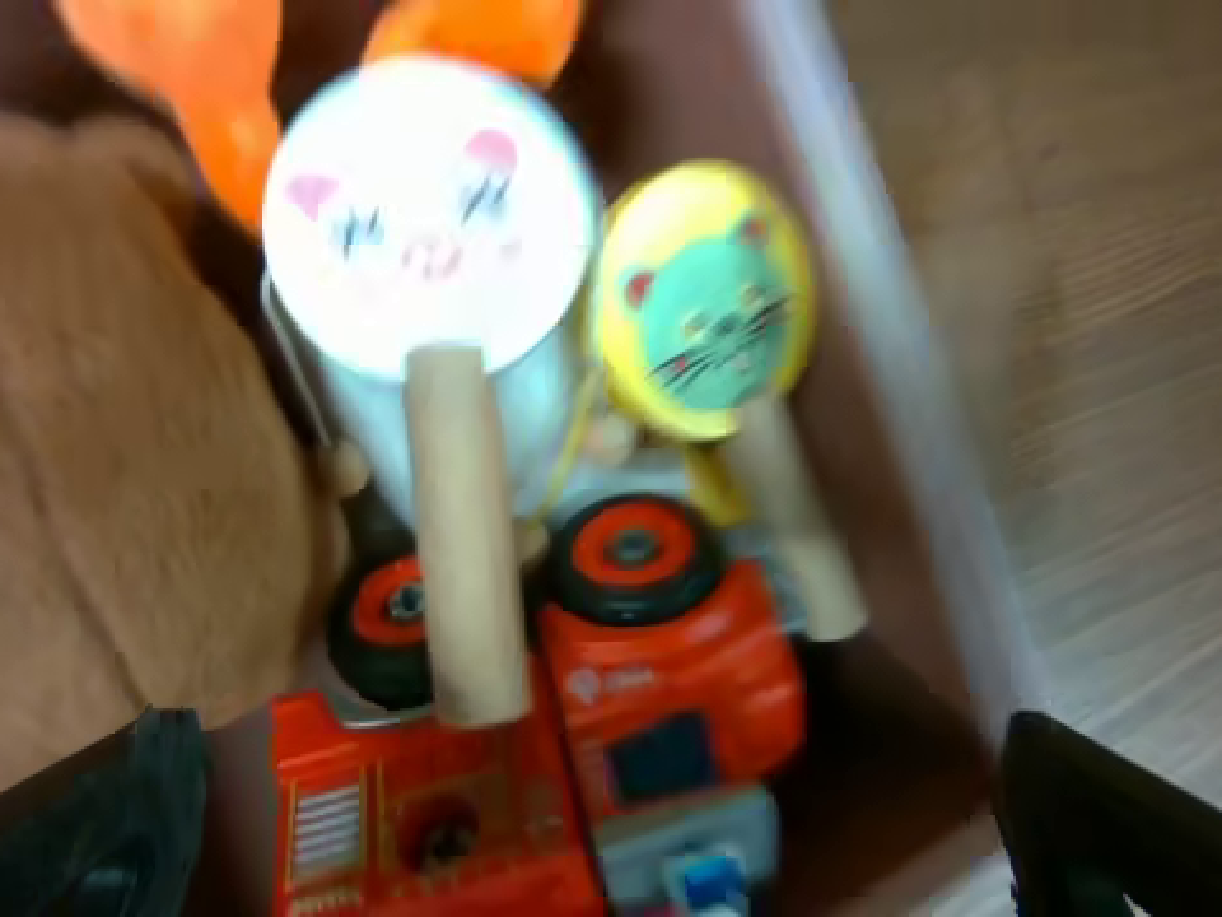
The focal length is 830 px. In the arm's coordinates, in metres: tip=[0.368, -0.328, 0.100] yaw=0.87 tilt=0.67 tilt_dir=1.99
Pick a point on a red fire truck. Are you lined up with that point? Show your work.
Red fire truck: at (556, 742)
Going straight down, the gripper lands at: (525, 708)
Gap right in the picture ≈ 0.006 m
Gap up in the picture ≈ -0.005 m
Picture right, in the arm's axes = (cos(yaw), sin(yaw)) = (cos(0.87), sin(0.87)) = (0.645, 0.764)
Picture up, in the arm's axes = (-sin(yaw), cos(yaw)) = (-0.764, 0.645)
Move = gap right · picture right + gap up · picture up = 0.006 · (0.645, 0.764) + (-0.005) · (-0.764, 0.645) = (0.008, 0.001) m
New position = tip + move = (0.368, -0.328) + (0.008, 0.001) = (0.376, -0.327) m
Length of the move = √(0.008² + 0.001²) = 0.008 m
Lined up (within 0.02 m)? 0.008 < 0.02, so yes
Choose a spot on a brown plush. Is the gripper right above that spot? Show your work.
Brown plush: at (21, 434)
Going straight down, the gripper lands at: (525, 708)
Gap right in the picture ≈ -0.067 m
Gap up in the picture ≈ 0.038 m
Picture right, in the arm's axes = (cos(yaw), sin(yaw)) = (cos(0.87), sin(0.87)) = (0.645, 0.764)
Picture up, in the arm's axes = (-sin(yaw), cos(yaw)) = (-0.764, 0.645)
Move = gap right · picture right + gap up · picture up = -0.067 · (0.645, 0.764) + 0.038 · (-0.764, 0.645) = (-0.072, -0.027) m
New position = tip + move = (0.368, -0.328) + (-0.072, -0.027) = (0.296, -0.355) m
Length of the move = √((-0.072)² + (-0.027)²) = 0.077 m
Lined up (within 0.02 m)? 0.077 ≥ 0.02, so no
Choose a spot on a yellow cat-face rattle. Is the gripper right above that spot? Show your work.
Yellow cat-face rattle: at (706, 284)
Going straight down, the gripper lands at: (525, 708)
Gap right in the picture ≈ 0.032 m
Gap up in the picture ≈ 0.073 m
Picture right, in the arm's axes = (cos(yaw), sin(yaw)) = (cos(0.87), sin(0.87)) = (0.645, 0.764)
Picture up, in the arm's axes = (-sin(yaw), cos(yaw)) = (-0.764, 0.645)
Move = gap right · picture right + gap up · picture up = 0.032 · (0.645, 0.764) + 0.073 · (-0.764, 0.645) = (-0.035, 0.072) m
New position = tip + move = (0.368, -0.328) + (-0.035, 0.072) = (0.333, -0.256) m
Length of the move = √((-0.035)² + 0.072²) = 0.080 m
Lined up (within 0.02 m)? 0.080 ≥ 0.02, so no
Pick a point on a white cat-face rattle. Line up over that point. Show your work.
White cat-face rattle: at (428, 205)
Going straight down, the gripper lands at: (525, 708)
Gap right in the picture ≈ -0.018 m
Gap up in the picture ≈ 0.075 m
Picture right, in the arm's axes = (cos(yaw), sin(yaw)) = (cos(0.87), sin(0.87)) = (0.645, 0.764)
Picture up, in the arm's axes = (-sin(yaw), cos(yaw)) = (-0.764, 0.645)
Move = gap right · picture right + gap up · picture up = -0.018 · (0.645, 0.764) + 0.075 · (-0.764, 0.645) = (-0.069, 0.035) m
New position = tip + move = (0.368, -0.328) + (-0.069, 0.035) = (0.299, -0.293) m
Length of the move = √((-0.069)² + 0.035²) = 0.077 m
Lined up to begin with (within 0.02 m)? 0.077 ≥ 0.02, so no
